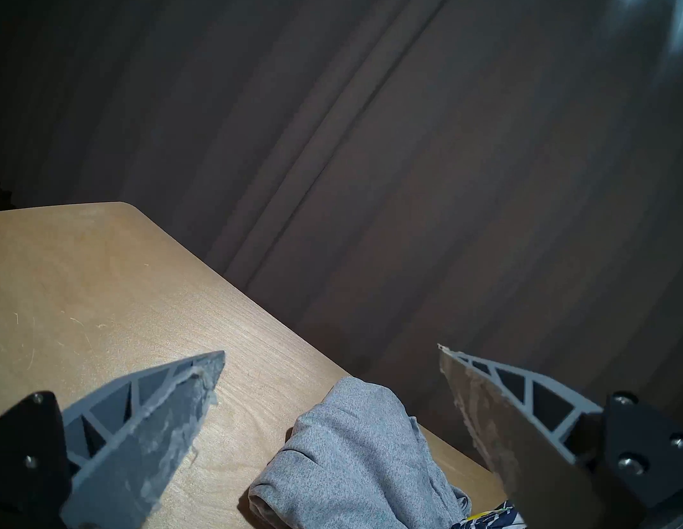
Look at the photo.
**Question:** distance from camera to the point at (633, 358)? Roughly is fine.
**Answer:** Looks like 32 inches.

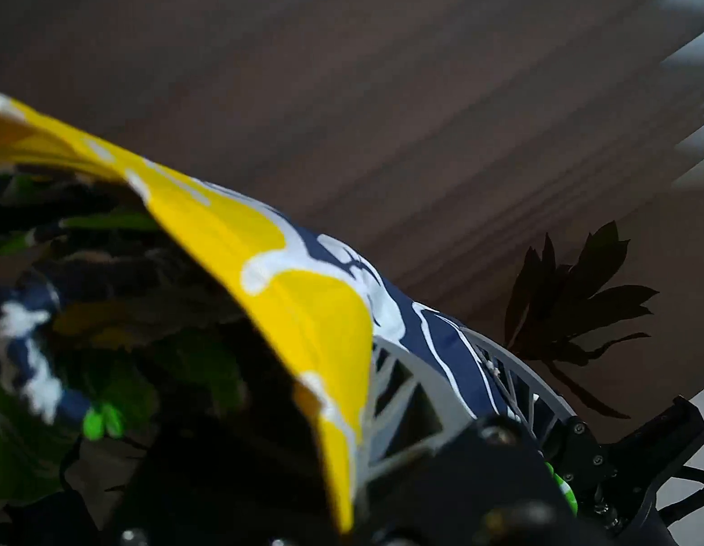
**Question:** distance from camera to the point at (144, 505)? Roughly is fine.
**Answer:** Looks like 3 inches.

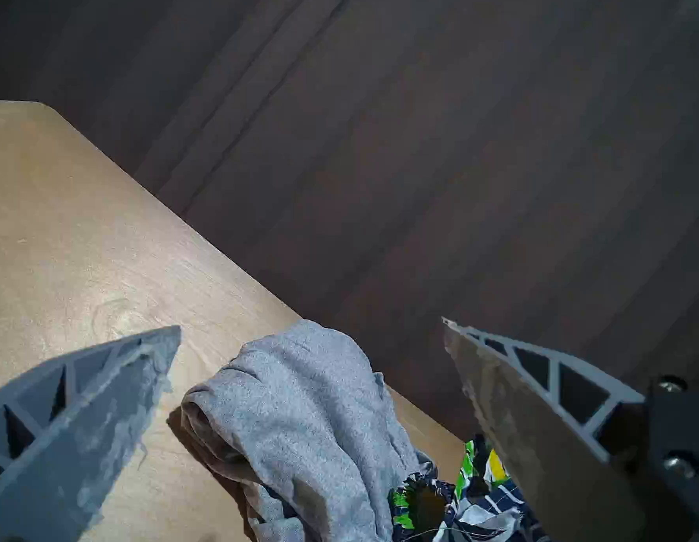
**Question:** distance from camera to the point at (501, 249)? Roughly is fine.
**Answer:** Looks like 38 inches.

